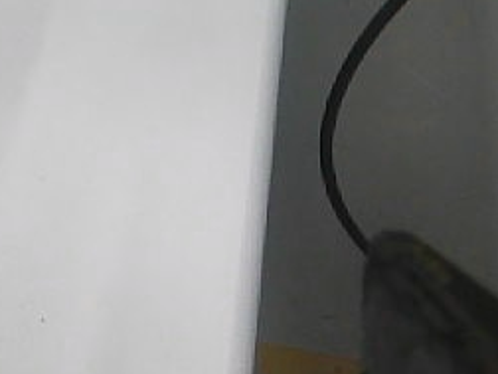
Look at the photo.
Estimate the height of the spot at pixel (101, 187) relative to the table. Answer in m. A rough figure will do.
0.00 meters
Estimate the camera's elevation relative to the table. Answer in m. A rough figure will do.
0.31 meters
